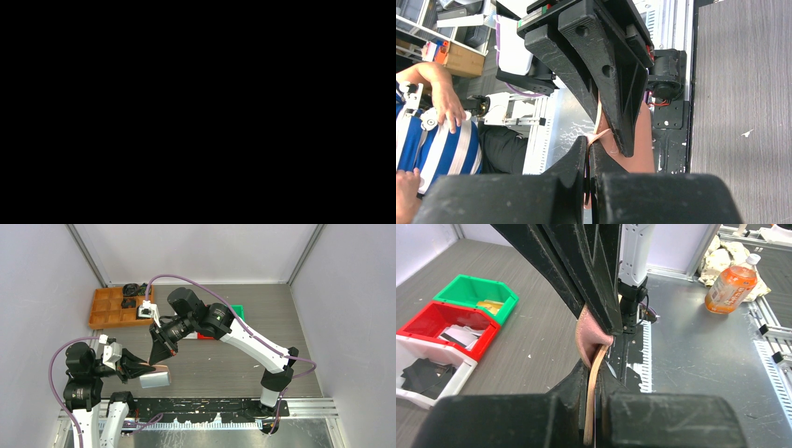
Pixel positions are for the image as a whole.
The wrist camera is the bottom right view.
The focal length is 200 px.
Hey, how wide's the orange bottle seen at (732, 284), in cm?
11cm

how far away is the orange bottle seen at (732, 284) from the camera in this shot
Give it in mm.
620mm

